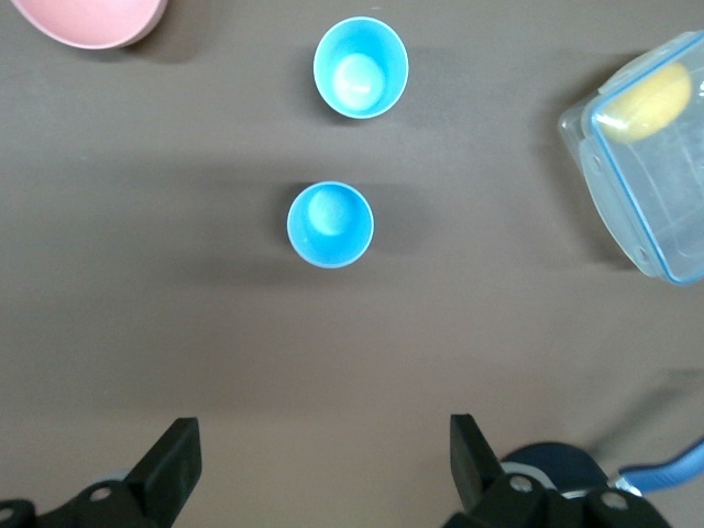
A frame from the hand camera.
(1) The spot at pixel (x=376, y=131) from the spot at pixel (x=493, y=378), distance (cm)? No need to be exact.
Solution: approx. 32 cm
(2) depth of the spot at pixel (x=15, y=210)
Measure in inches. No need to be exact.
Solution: approx. 18 in
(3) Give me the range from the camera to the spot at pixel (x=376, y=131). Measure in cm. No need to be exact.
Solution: approx. 44 cm
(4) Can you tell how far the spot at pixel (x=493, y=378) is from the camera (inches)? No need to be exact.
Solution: approx. 20 in
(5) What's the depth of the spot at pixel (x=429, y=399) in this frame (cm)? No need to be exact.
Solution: approx. 52 cm
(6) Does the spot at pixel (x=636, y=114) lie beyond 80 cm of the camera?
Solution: nope
